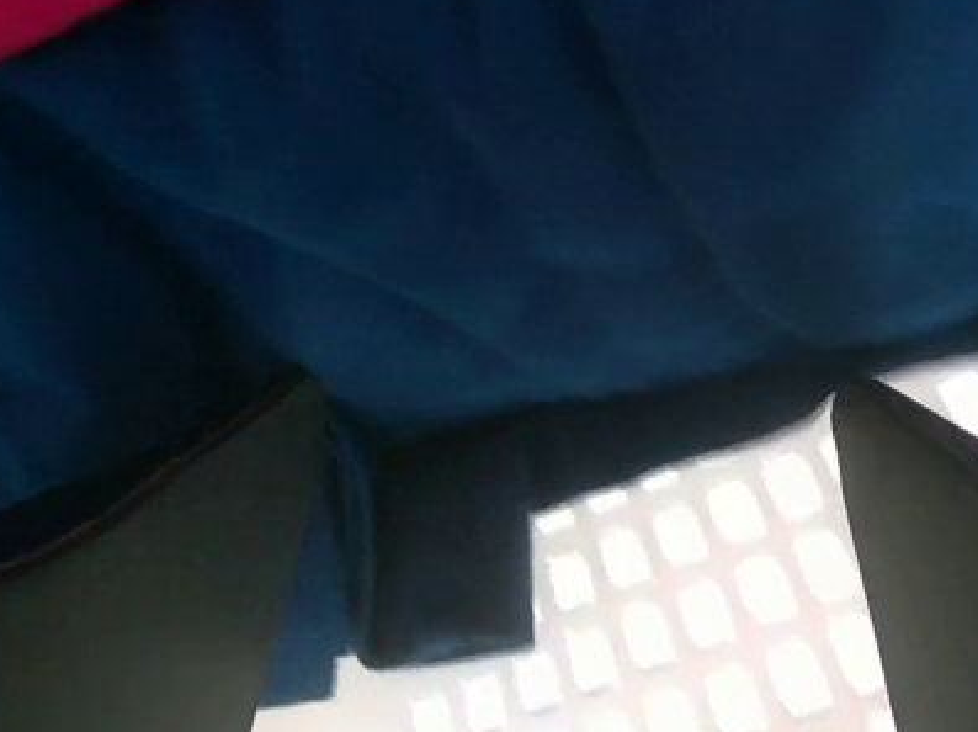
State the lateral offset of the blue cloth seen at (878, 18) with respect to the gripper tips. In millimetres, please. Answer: Right: 30 millimetres
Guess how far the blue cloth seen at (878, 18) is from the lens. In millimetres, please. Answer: 90 millimetres
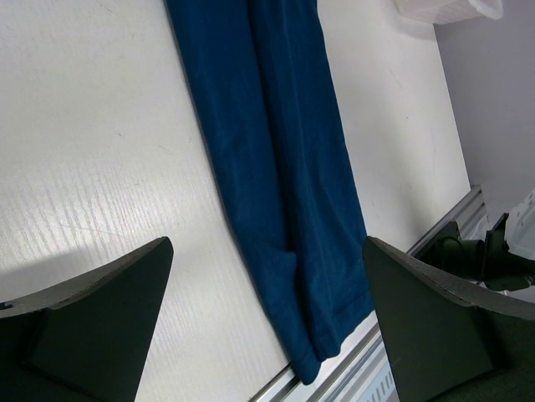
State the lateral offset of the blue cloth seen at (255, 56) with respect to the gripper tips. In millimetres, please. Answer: Left: 12 millimetres
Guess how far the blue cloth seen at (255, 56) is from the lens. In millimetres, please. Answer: 302 millimetres
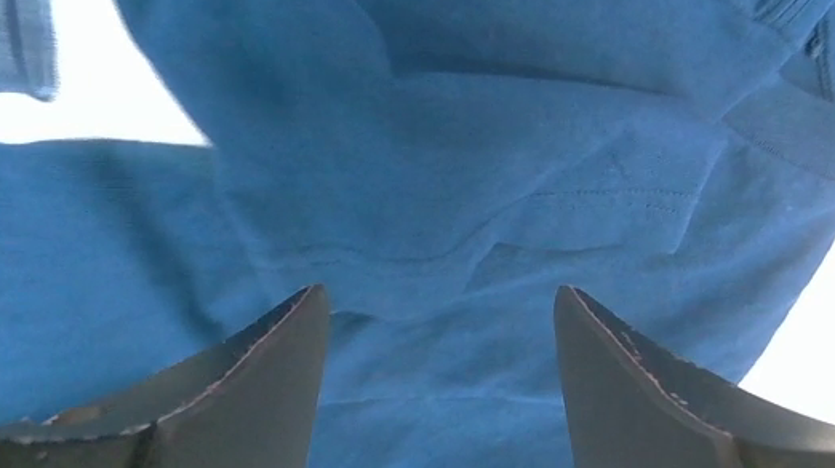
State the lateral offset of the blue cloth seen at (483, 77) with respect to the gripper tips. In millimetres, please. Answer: Right: 14 millimetres
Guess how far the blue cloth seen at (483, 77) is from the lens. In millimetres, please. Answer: 191 millimetres
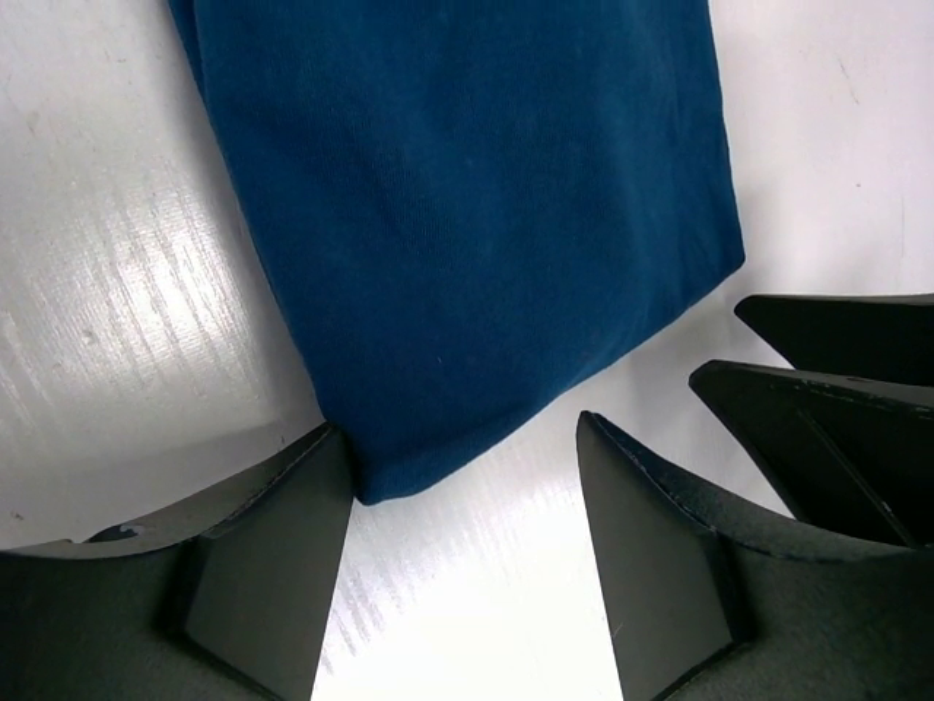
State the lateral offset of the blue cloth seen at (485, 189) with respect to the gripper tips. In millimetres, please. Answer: Right: 9 millimetres
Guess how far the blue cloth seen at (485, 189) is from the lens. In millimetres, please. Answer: 143 millimetres
